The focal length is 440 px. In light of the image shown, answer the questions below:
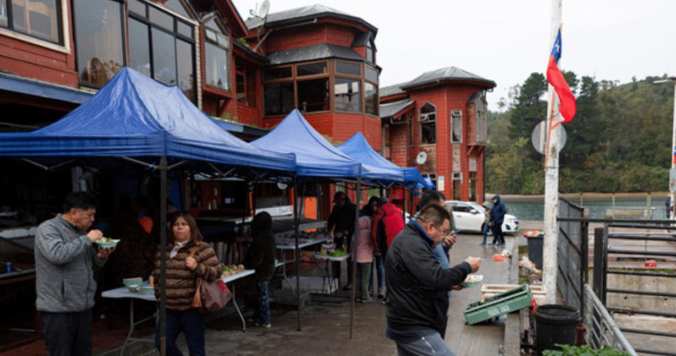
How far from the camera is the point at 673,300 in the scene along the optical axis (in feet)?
48.6

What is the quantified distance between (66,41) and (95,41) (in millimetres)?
808

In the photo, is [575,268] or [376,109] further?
[376,109]

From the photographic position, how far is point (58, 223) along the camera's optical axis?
3670mm

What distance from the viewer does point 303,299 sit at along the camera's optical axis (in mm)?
8199

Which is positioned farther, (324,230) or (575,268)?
(324,230)

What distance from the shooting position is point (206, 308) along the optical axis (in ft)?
13.9

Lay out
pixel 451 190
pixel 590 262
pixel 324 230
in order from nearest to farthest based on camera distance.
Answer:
pixel 324 230 < pixel 590 262 < pixel 451 190

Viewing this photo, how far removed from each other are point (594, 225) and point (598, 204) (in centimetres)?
2445

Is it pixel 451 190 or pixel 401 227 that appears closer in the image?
pixel 401 227

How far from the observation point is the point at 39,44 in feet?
25.3

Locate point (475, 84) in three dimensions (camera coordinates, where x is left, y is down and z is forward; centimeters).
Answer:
(-899, -614, 2897)

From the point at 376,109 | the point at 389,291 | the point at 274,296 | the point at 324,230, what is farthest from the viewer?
the point at 376,109

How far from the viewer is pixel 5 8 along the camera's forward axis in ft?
23.8

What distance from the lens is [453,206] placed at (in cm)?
2185

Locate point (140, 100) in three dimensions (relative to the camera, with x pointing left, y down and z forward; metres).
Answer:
(2.27, -0.89, 5.07)

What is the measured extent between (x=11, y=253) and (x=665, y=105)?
263 ft

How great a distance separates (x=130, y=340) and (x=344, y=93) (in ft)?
50.9

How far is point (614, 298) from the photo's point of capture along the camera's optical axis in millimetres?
15563

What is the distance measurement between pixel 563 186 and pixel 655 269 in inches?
1873

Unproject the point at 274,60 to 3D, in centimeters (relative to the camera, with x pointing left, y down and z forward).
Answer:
(285, -526, 1975)

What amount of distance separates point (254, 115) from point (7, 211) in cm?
1167

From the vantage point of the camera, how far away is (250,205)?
15.7 metres
